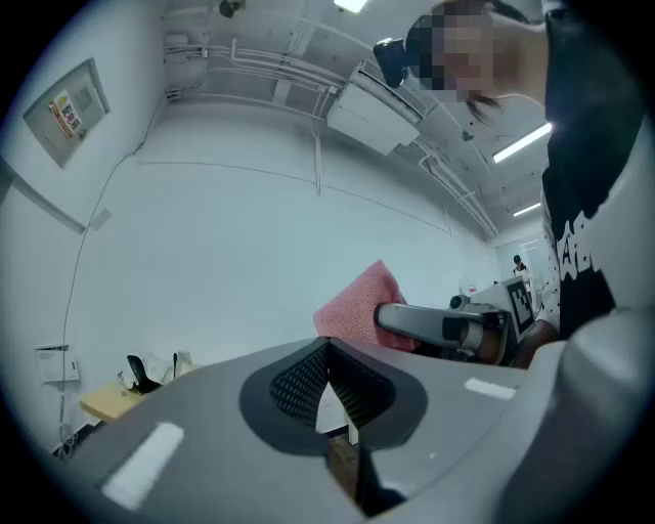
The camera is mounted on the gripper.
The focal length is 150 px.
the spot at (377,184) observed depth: 1.70 meters
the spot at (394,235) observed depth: 1.57 meters
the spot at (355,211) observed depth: 1.42 meters
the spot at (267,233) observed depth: 1.01 meters
